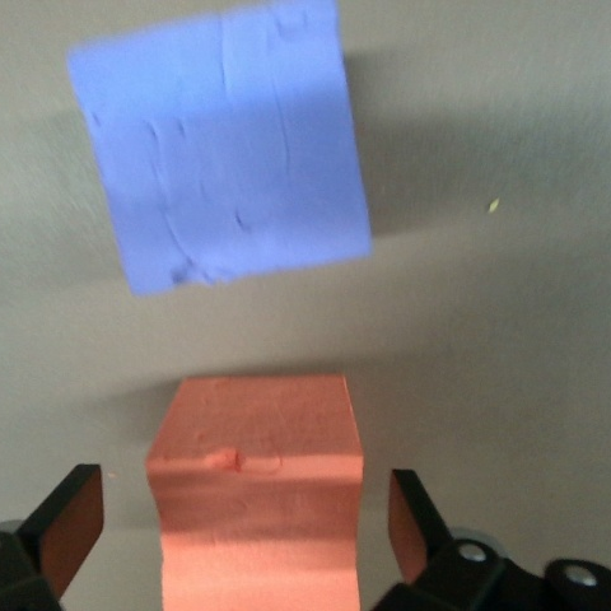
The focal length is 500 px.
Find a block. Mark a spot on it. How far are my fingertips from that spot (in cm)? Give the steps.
Where the fingertips would meet: pixel (246, 497), depth ≈ 16.4 cm
Block: pixel (255, 463), depth ≈ 13.6 cm
Forward = object depth − fingertip depth = 13.6 − 16.4 = -2.8 cm
Right of the fingertips ≈ 0.4 cm
Down from the fingertips ≈ -2.0 cm
Distance = √(forward² + right² + down²) = √((-2.8)² + 0.4² + (-2.0)²) = 3.5 cm
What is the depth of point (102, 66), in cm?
10.4
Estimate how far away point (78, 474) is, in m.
0.141
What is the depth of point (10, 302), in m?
0.186
